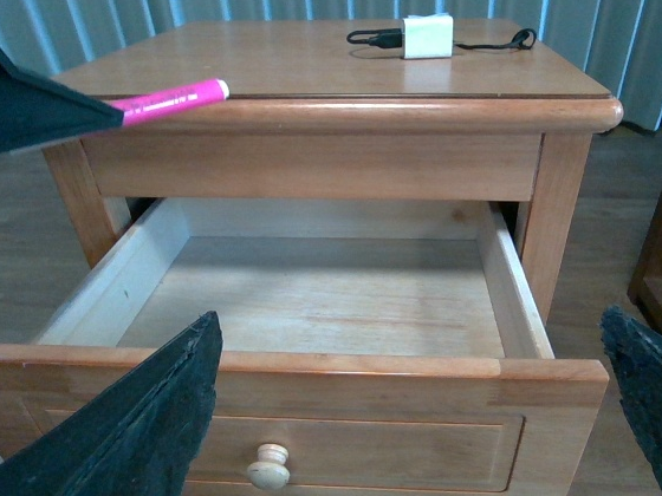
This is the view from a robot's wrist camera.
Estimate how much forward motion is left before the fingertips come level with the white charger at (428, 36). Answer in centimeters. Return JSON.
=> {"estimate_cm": 40.2}
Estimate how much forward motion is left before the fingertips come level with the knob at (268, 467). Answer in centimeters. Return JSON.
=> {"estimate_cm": 8.6}
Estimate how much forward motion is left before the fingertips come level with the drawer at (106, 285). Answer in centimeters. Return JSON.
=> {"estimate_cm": 23.4}
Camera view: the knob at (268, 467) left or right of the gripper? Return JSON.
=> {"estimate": "left"}
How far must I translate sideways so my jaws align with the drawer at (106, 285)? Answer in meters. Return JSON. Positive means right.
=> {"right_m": -0.227}
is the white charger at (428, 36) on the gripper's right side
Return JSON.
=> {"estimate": true}
